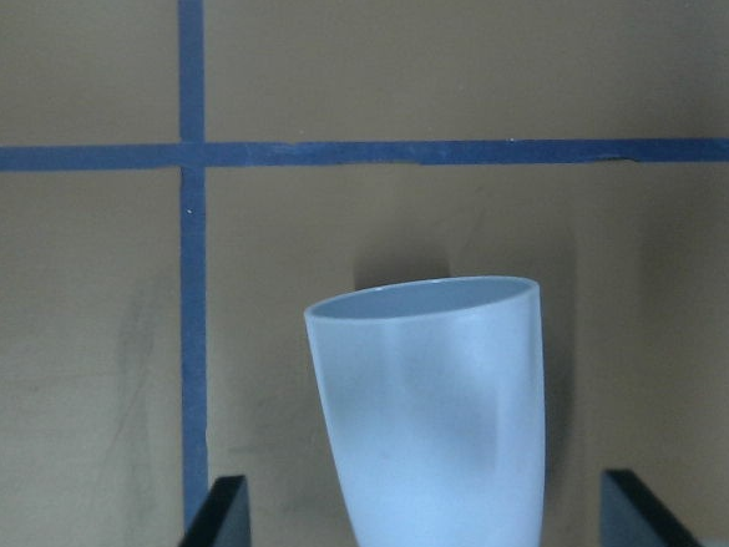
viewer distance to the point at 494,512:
0.171m
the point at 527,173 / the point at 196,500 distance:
0.188m
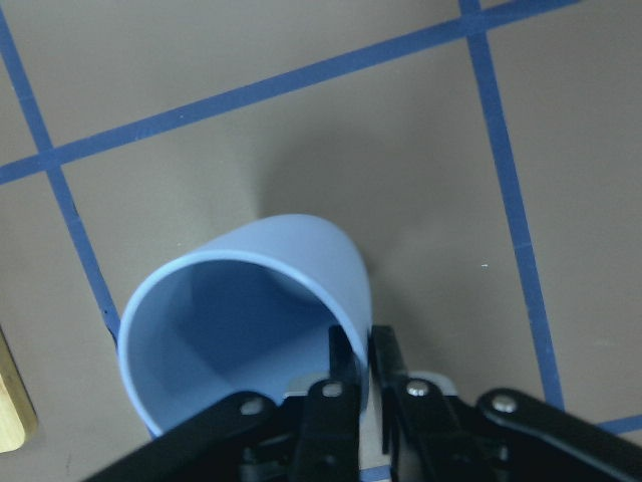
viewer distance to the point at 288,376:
0.204m
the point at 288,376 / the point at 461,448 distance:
0.129m
